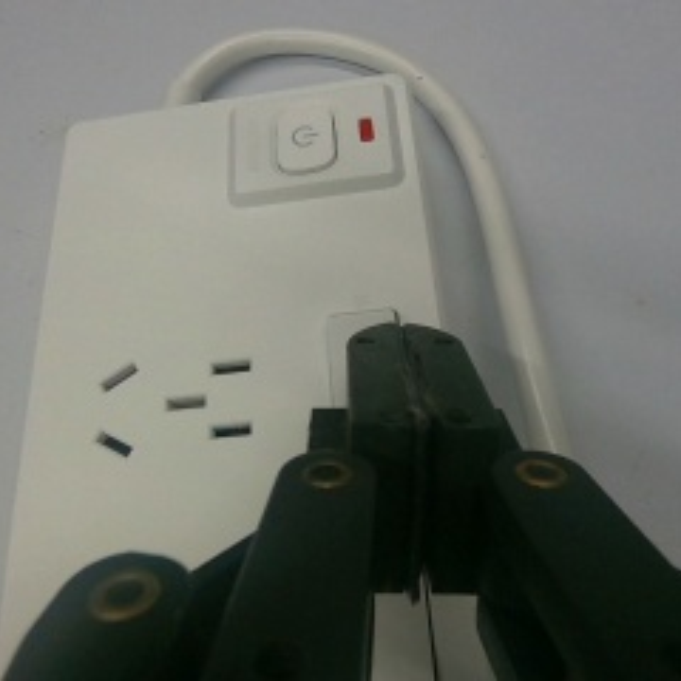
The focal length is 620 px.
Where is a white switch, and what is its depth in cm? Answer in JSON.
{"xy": [307, 143], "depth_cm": 13.5}
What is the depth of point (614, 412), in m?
0.13
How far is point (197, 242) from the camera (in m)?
0.13
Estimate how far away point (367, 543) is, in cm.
6.1
